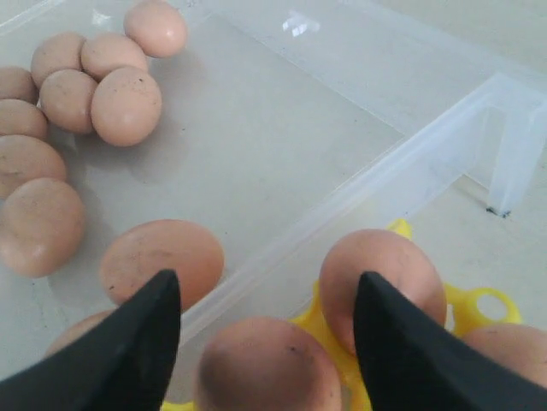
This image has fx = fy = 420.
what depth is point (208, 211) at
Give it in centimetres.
Roughly 24.9 cm from the viewpoint.

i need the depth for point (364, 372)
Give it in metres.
Close to 0.110 m.

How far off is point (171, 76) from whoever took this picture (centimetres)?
Close to 34.6 cm.

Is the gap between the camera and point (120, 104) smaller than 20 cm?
no

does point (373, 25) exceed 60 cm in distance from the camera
no

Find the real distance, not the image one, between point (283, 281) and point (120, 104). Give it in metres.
Approximately 0.165 m.

